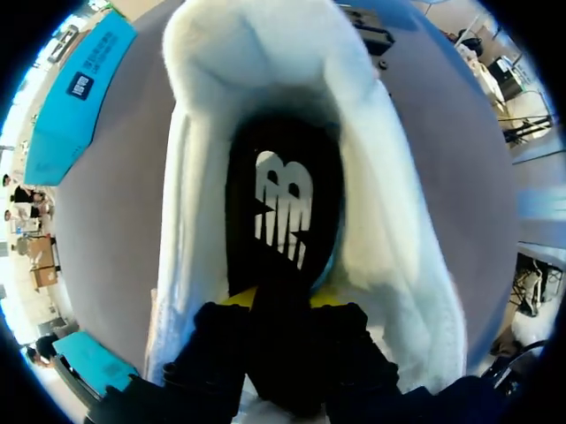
<question>The spot at (x=394, y=91) and the spot at (x=164, y=81): which of them is farther from the lens? Return JSON.</question>
<answer>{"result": "spot at (x=164, y=81)"}</answer>
<question>Estimate the camera's range to the spot at (x=438, y=174). Give it in m. Return JSON.</question>
<answer>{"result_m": 0.115}</answer>
<question>Can you measure the spot at (x=261, y=162) to the spot at (x=394, y=91)? Give it in m. Return JSON.</question>
<answer>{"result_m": 0.147}</answer>
<question>Tell me if the spot at (x=424, y=105) is farther away than the spot at (x=261, y=162). Return JSON.</question>
<answer>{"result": true}</answer>
<question>If I drew a straight line from the spot at (x=424, y=105) to the spot at (x=146, y=337), how long would it be? Give it in m. Return JSON.</question>
<answer>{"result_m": 0.411}</answer>
<question>Could you estimate how far the spot at (x=432, y=208) is from the camera? Give it in m. Return JSON.</question>
<answer>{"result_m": 0.117}</answer>
<question>How far does the spot at (x=146, y=337) lie from the point of view of this shot? Give it in m. Return JSON.</question>
<answer>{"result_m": 0.156}</answer>
<question>Q: distance between the spot at (x=438, y=174) and the spot at (x=432, y=208)? Give it in m. Return JSON.</question>
<answer>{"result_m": 0.031}</answer>
